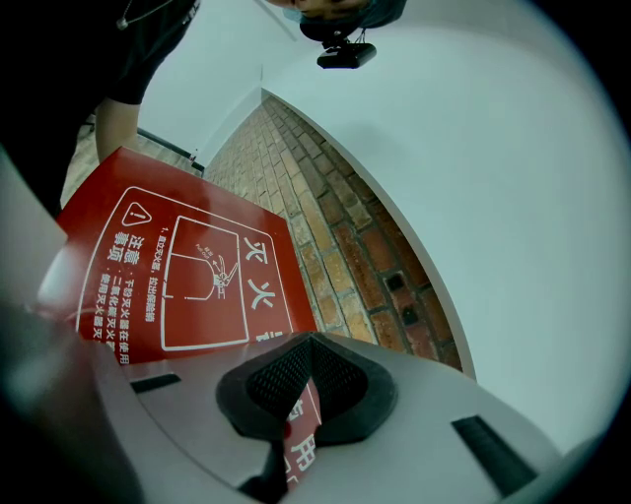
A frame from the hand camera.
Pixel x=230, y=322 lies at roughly 80 mm from the camera.
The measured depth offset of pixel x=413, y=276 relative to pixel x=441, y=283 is 125 mm.
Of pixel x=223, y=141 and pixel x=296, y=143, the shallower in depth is pixel x=296, y=143.
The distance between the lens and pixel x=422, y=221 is 170 mm.
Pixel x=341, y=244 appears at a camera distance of 387 mm.
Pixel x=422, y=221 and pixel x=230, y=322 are 235 mm apart.
